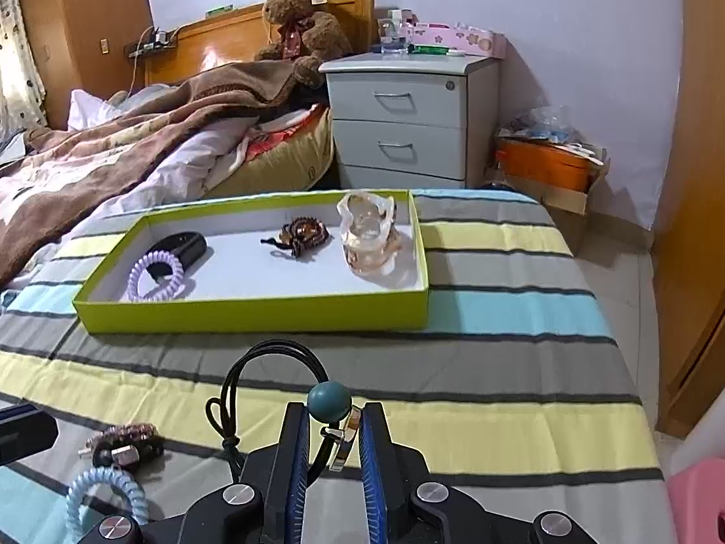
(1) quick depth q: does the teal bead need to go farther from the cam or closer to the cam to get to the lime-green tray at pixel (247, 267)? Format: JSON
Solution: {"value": "farther"}
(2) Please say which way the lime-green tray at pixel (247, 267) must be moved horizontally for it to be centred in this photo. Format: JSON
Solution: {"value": "right"}
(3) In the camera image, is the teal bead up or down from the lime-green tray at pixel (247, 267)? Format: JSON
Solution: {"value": "down"}
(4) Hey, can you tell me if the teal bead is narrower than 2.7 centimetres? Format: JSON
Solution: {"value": true}
